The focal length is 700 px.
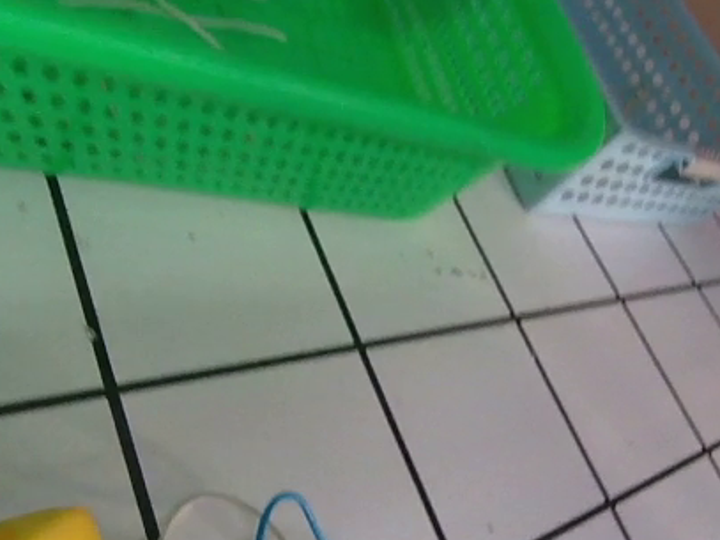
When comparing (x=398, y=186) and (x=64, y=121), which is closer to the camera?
(x=64, y=121)

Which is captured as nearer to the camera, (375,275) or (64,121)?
(64,121)

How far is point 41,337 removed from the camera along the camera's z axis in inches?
9.06

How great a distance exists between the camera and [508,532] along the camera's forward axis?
27.6 centimetres

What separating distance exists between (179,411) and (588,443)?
0.20 meters

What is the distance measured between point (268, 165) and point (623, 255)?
274 millimetres

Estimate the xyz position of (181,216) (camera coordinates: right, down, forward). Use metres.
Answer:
(-0.069, -0.021, 0.284)

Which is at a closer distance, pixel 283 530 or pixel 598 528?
pixel 283 530

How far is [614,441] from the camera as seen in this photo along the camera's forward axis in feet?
1.11

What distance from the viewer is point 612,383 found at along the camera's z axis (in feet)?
1.19

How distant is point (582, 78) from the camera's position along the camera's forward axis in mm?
312

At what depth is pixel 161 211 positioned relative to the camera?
28.0 centimetres

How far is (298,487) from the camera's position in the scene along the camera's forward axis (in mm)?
243

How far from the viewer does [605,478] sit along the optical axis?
32.1cm

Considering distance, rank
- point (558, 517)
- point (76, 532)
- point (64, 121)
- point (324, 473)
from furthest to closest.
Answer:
1. point (558, 517)
2. point (324, 473)
3. point (64, 121)
4. point (76, 532)

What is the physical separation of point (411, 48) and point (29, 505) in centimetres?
29.7

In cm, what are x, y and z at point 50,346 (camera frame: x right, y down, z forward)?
(-9.7, 2.4, 23.0)

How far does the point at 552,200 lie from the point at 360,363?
0.18 metres

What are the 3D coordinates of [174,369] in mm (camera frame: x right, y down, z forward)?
(-63, 34, 246)

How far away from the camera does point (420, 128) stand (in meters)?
0.23

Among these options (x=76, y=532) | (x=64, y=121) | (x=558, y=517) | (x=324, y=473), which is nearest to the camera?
(x=76, y=532)

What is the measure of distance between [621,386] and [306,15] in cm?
26.7

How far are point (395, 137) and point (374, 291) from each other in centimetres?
8.3
